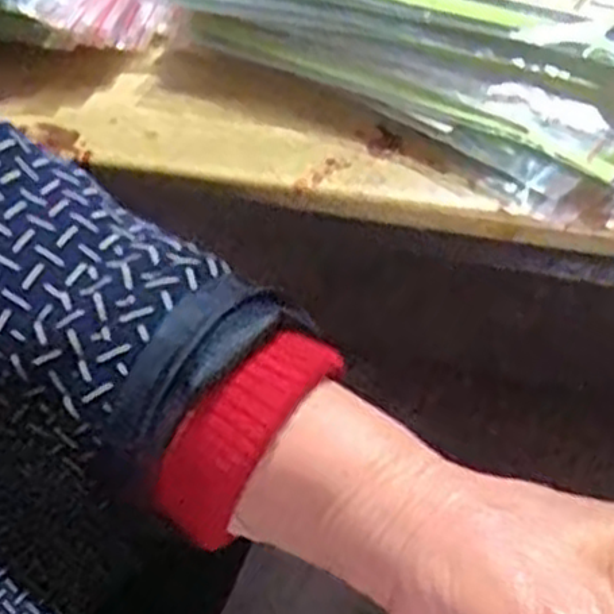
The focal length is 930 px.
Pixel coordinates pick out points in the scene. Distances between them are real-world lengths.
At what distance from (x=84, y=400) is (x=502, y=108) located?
18.9 cm

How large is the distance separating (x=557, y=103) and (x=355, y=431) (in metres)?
0.154

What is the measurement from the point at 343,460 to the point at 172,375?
0.191 feet

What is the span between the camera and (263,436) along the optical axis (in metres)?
0.281

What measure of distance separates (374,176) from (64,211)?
124 millimetres

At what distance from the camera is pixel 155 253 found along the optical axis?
311mm

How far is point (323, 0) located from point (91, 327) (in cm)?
17.5

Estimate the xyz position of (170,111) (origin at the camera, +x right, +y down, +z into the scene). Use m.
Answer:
(-0.060, -0.087, 0.422)

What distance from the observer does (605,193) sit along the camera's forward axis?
0.336m

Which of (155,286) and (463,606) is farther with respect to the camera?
(155,286)

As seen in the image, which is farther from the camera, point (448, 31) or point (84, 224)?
point (448, 31)

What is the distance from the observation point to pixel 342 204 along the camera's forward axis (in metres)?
0.372

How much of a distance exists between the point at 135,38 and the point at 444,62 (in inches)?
6.35

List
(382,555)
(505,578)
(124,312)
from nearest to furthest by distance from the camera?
(505,578)
(382,555)
(124,312)

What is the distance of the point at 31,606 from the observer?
511 mm

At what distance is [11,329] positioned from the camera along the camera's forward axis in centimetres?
29.8

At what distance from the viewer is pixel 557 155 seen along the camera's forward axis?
341 millimetres

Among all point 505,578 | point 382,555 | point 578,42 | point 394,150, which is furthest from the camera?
point 394,150

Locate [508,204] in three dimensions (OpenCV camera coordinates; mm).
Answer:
(78, -40, 354)

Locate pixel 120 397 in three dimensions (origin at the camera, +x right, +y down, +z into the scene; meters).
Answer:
(-0.056, 0.027, 0.289)

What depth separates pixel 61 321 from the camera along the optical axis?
29.6cm

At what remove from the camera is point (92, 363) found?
291 millimetres

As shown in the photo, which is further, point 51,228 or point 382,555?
point 51,228
